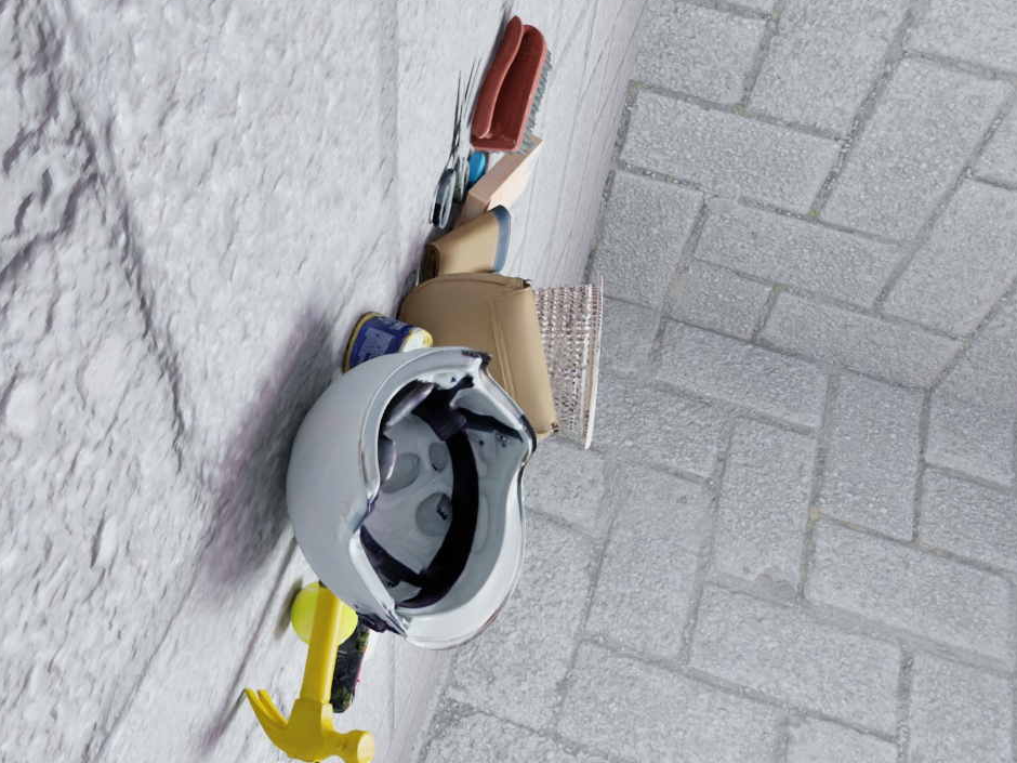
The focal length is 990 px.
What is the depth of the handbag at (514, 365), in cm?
104.4
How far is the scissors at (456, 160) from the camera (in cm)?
103.2
